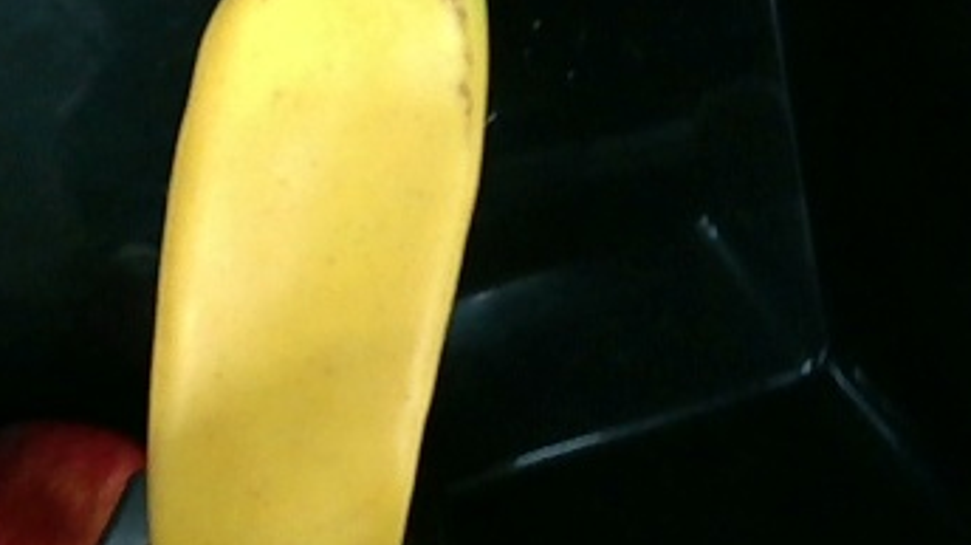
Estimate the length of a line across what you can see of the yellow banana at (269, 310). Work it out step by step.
Actual size ≈ 3.3 cm
Opposite edges: (160, 293), (444, 339)
Apparent size = √((444 − 160)² + (339 − 293)²) = 288 px
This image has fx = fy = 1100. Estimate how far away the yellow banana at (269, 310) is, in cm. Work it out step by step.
Depth = focal length × actual size ÷ apparent size = 1100 × 3.3 ÷ 288 = 12.6 cm
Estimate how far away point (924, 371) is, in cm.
26.3
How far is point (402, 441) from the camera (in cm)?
12.7
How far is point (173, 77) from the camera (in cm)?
25.5
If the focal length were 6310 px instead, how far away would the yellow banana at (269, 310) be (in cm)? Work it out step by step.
Depth = focal length × actual size ÷ apparent size = 6310 × 3.3 ÷ 288 = 72.3 cm
